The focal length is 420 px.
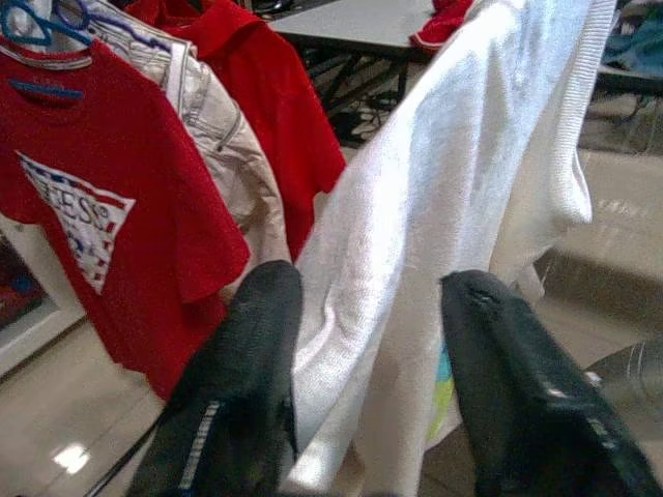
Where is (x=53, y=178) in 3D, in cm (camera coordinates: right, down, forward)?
(-36.7, -9.1, 54.0)

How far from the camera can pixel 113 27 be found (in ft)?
1.64

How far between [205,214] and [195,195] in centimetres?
2.7

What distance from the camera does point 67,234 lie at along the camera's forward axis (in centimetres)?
58.5

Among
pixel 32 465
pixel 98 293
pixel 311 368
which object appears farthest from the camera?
pixel 32 465

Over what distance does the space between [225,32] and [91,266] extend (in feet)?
1.29

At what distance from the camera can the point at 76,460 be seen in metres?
0.92

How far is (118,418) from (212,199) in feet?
2.53

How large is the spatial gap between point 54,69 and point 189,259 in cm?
25.3

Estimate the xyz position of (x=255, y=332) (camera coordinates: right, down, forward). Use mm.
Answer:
(-13, 14, 70)

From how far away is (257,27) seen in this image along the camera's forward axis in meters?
0.62

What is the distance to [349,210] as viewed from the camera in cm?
12.2

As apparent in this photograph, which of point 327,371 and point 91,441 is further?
point 91,441

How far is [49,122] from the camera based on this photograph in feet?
1.62

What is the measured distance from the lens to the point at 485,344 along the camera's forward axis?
2.89 inches

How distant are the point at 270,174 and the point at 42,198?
32.3 cm

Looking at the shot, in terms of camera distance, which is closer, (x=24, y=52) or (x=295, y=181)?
(x=24, y=52)

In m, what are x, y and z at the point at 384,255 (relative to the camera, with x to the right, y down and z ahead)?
(0.013, 0.002, 0.116)

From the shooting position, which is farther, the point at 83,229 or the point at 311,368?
the point at 83,229

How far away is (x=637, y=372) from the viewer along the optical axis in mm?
502

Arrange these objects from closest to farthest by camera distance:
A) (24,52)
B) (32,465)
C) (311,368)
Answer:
(311,368), (24,52), (32,465)

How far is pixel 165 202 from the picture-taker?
49.8cm

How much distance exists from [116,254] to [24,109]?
0.20m
